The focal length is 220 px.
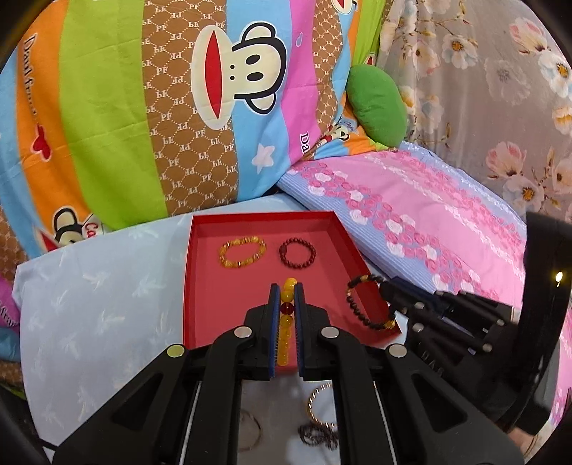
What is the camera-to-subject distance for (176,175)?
1.063 feet

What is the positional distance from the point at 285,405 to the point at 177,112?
1.366 ft

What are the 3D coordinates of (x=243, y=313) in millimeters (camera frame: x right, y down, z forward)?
(-55, 105, 268)

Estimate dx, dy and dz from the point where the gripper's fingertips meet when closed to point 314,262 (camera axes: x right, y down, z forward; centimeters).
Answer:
(4.6, 1.3, 22.0)

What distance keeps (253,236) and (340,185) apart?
233 mm

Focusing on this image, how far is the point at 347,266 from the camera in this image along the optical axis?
0.339 m

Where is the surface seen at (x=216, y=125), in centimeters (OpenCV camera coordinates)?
(-11.6, -17.8, 32.2)

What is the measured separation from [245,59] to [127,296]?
1.388ft

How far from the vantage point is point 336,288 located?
1.044ft

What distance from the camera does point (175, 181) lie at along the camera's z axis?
0.328 metres

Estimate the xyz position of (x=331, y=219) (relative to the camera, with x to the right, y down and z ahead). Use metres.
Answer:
(0.082, -0.023, 0.388)

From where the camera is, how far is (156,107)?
0.249 meters

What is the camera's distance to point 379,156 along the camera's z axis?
2.169 ft

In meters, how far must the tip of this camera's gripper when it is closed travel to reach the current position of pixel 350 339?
0.064

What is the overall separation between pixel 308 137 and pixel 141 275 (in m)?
0.451

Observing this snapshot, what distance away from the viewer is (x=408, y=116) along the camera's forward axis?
0.767 metres

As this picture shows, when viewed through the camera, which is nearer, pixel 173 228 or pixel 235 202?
pixel 173 228

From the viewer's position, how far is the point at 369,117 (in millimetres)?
655

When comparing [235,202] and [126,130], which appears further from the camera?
[235,202]

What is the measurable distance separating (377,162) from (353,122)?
0.600 feet

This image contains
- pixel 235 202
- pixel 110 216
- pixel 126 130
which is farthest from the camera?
pixel 235 202

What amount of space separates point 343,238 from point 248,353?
0.304m

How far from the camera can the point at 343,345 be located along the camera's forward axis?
0.067 m

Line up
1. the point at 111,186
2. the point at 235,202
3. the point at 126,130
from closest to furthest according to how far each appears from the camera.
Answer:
the point at 126,130 → the point at 111,186 → the point at 235,202

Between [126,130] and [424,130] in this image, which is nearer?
[126,130]

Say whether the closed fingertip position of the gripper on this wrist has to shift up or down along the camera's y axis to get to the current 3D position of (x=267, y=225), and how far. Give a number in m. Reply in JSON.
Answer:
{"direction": "up", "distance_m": 0.046}

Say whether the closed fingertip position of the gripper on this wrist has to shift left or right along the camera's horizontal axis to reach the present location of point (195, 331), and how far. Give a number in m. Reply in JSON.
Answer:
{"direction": "left", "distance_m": 0.111}
